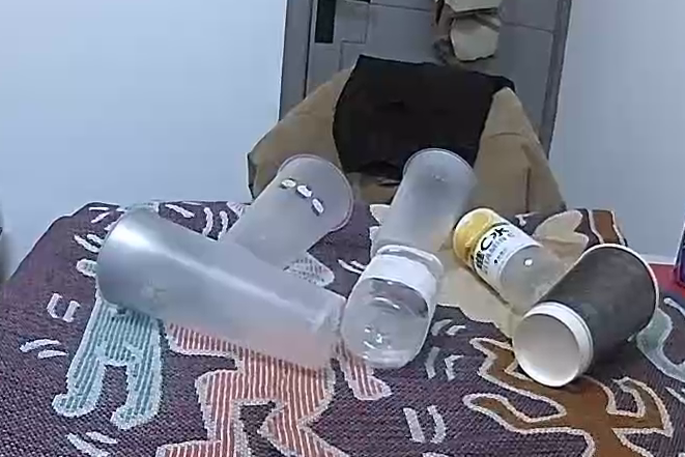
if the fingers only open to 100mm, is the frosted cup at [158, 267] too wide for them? no
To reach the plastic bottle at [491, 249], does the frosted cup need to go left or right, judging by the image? right
